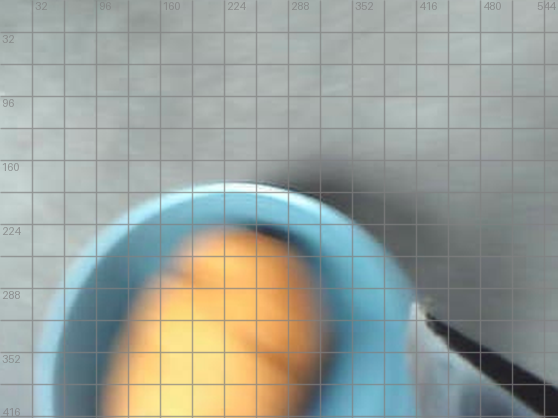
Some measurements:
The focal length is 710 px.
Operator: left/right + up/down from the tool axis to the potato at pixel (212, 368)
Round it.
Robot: That's 0 cm to the right and 6 cm down.
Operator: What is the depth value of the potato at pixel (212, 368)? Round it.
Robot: About 22 cm.
